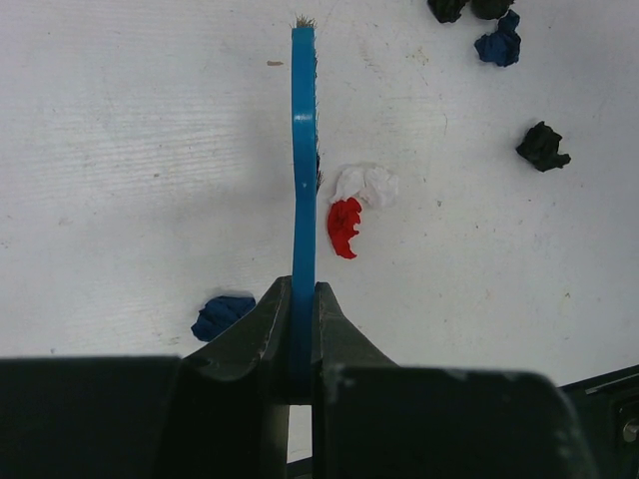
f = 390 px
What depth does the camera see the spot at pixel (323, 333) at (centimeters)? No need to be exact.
9 centimeters
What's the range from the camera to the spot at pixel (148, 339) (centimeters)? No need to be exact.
31 centimeters
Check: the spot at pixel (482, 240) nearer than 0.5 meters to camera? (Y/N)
Y
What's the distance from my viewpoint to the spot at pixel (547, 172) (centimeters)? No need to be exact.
38 centimeters
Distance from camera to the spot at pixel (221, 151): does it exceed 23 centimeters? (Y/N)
Y
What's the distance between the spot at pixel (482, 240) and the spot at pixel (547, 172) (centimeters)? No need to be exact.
10 centimeters
